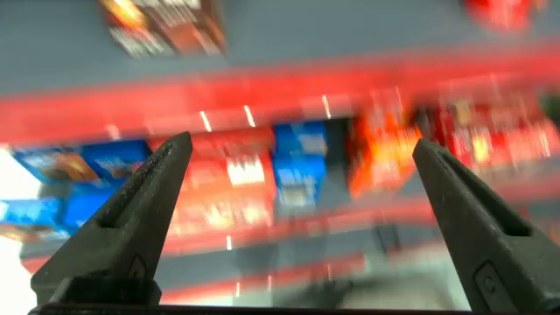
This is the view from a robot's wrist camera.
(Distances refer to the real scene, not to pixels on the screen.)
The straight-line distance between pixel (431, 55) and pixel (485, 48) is 5 centimeters.
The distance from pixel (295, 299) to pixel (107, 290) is 99 centimeters.
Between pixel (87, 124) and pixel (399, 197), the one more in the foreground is pixel (87, 124).
